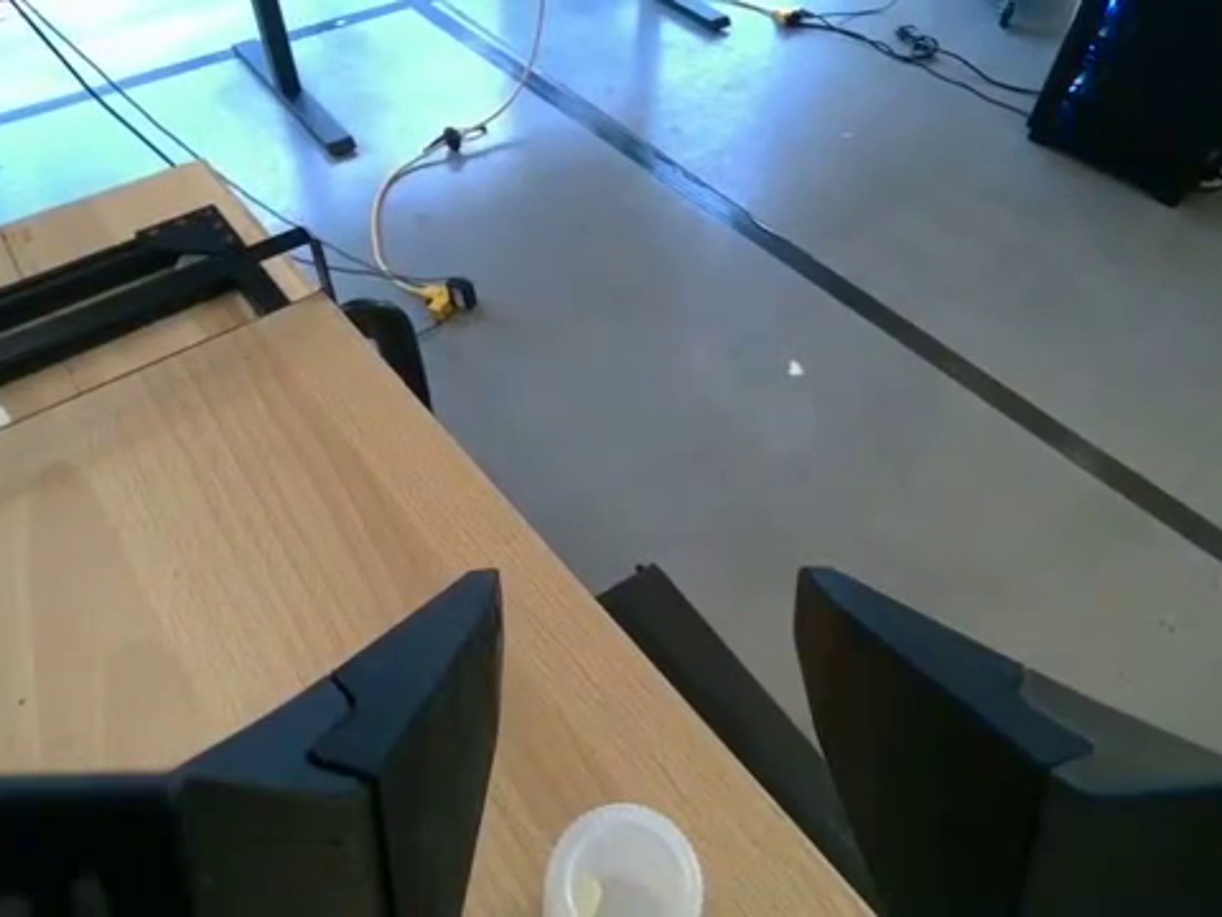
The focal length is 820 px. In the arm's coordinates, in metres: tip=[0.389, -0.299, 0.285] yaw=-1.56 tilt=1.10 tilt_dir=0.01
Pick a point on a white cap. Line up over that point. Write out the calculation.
White cap: at (622, 874)
Where the gripper would land: (631, 819)
Offset right in the image ≈ -0.002 m
Offset up in the image ≈ -0.010 m
Image right, in the arm's axes = (cos(yaw), sin(yaw)) = (cos(-1.56), sin(-1.56)) = (0.011, -1.000)
Image up, in the arm's axes = (-sin(yaw), cos(yaw)) = (1.000, 0.011)
Move = offset right · image right + offset up · image up = -0.002 · (0.011, -1.000) + (-0.010) · (1.000, 0.011) = (-0.010, 0.002) m
Goal = tip + move = (0.389, -0.299) + (-0.010, 0.002) = (0.379, -0.297) m
Length of the move = √((-0.010)² + 0.002²) = 0.010 m
Lined up before moving (within 0.02 m)? 0.010 < 0.02, so yes
